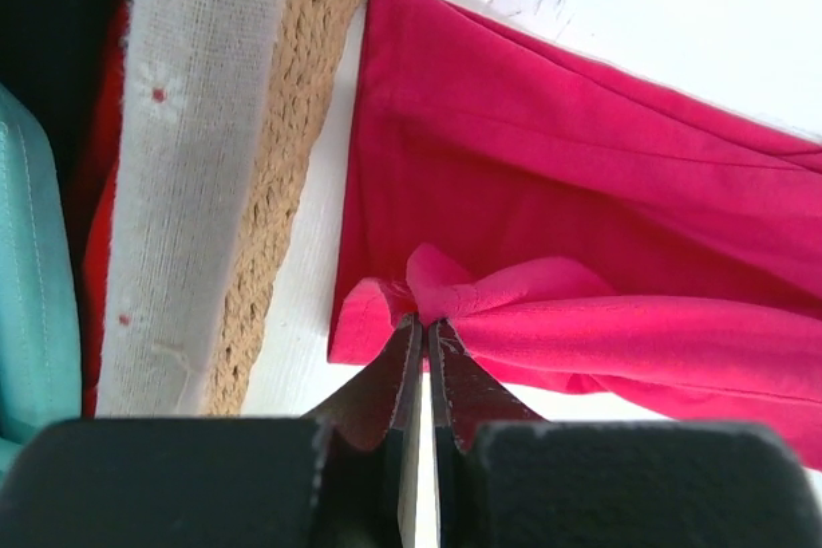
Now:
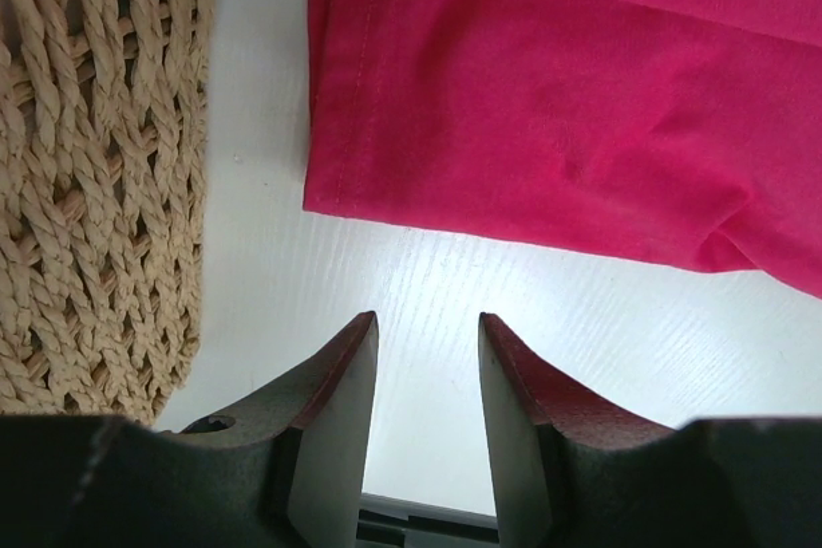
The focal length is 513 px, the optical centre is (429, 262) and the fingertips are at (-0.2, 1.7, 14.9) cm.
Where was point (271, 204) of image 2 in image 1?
[300, 350]
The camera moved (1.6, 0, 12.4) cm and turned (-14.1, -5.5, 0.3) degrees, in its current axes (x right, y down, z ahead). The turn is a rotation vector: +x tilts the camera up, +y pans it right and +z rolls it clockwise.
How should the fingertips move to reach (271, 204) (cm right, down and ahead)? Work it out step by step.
Same point in image 1: (300, 350)
Lens distortion: small
Corrected for the turn = (300, 350) rotated by (14.1, 5.5, -0.3) degrees = (353, 223)
Shift in x = 353 - 271 = 82 px
Pixels from centre = 353 - 429 = -76 px
Depth = (focal length * move right - pixels from centre * move ahead) / shift = (513 * 1.6 - (-76) * 12.4) / 82 = (820.8 - (-942.4)) / 82 = 1763.2 / 82 = 21.5 cm
Right of the camera = (x - centre x) * depth / focal length = (271 - 429) * 21.5 / 513 = -6.6 cm
Down from the camera = (y - centre y) * depth / focal length = (204 - 262) * 21.5 / 513 = -2.4 cm
From the fingertips = (right, down, depth) - fingertips = (-6.6, -2.4, 21.5) - (-0.2, 1.7, 14.9) = (-6.4, -4.1, 6.6) cm
Between the fingers? no
